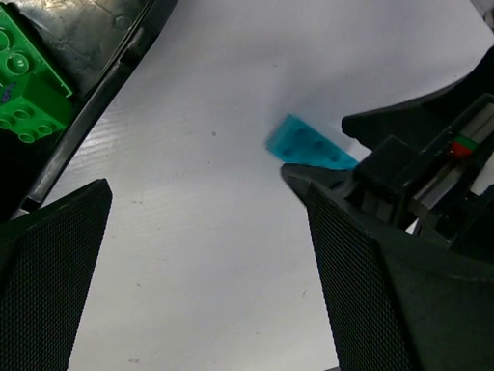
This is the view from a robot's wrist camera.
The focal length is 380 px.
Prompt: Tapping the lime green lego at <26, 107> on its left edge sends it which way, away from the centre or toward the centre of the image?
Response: toward the centre

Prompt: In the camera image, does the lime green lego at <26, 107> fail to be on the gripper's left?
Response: no

